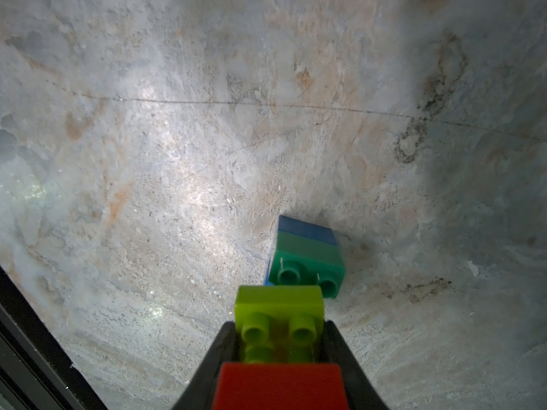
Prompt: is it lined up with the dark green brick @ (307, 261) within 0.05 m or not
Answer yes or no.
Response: yes

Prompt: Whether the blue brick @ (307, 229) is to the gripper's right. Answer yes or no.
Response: yes

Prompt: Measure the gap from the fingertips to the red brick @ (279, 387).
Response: 0.041 m

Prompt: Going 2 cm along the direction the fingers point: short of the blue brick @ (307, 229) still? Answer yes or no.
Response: yes

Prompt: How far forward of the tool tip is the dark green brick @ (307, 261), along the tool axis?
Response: 0.020 m

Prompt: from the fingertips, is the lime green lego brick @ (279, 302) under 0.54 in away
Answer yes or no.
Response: no

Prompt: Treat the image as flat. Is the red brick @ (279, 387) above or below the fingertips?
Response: below

